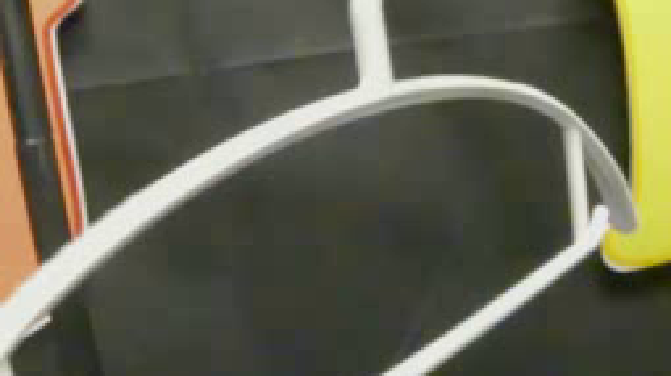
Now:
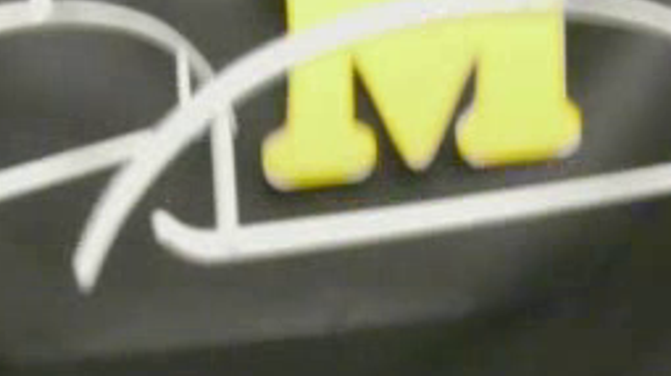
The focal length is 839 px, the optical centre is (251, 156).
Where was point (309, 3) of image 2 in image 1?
[647, 29]
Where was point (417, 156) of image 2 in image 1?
out of view
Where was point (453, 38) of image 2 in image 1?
out of view
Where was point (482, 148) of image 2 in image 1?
out of view
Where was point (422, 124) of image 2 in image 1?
out of view
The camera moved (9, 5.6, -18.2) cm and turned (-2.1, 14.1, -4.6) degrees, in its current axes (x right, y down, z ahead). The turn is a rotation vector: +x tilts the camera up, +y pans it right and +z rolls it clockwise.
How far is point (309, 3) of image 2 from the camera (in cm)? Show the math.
Same point in image 1: (647, 29)
Lens distortion: too large to triangulate
Estimated depth ≈ 75.0 cm
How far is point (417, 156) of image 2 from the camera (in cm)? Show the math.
Same point in image 1: out of view, so can't triangulate
Estimated depth ≈ 79.4 cm
